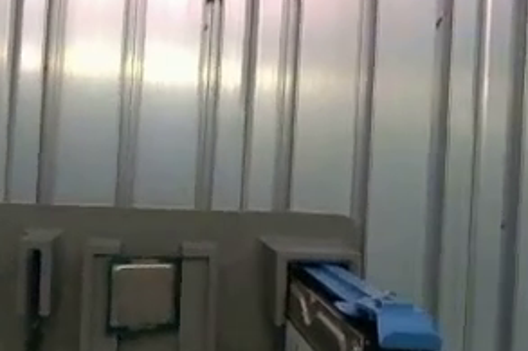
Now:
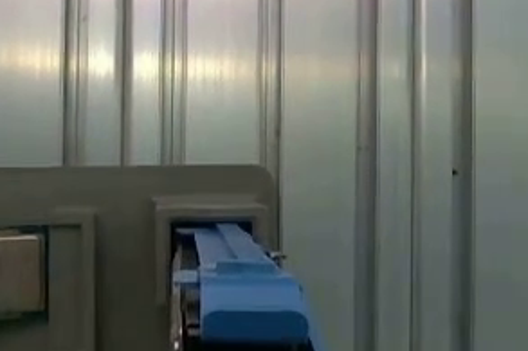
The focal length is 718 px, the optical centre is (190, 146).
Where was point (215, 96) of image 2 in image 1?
[317, 155]
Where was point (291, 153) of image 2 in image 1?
[375, 205]
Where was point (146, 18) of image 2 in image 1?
[265, 90]
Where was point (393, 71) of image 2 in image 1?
[459, 141]
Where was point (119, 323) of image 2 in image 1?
[236, 335]
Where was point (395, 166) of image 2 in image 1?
[457, 219]
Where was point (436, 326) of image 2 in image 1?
[484, 348]
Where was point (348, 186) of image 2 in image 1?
[419, 233]
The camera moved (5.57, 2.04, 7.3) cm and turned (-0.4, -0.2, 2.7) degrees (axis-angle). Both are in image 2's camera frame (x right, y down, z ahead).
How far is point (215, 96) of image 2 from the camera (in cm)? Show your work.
Same point in image 1: (317, 155)
Lens distortion: small
Corrected for the turn = (317, 155) rotated by (0.4, 0.2, -2.7) degrees = (320, 144)
Parallax in x = 320 - 215 = 105 px
Pixels from centre = 320 - 190 = 130 px
Depth = (focal length * move right - pixels from centre * move ahead) / parallax = (718 * 5.57 - 130 * 7.3) / 105 = (3999.26 - 949) / 105 = 3050.26 / 105 = 29.1 cm
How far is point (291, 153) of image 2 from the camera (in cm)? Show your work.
Same point in image 1: (375, 205)
Lens distortion: small
Corrected for the turn = (375, 205) rotated by (0.4, 0.2, -2.7) degrees = (380, 191)
Parallax in x = 380 - 291 = 89 px
Pixels from centre = 380 - 190 = 190 px
Depth = (focal length * move right - pixels from centre * move ahead) / parallax = (718 * 5.57 - 190 * 7.3) / 89 = (3999.26 - 1387) / 89 = 2612.26 / 89 = 29.4 cm
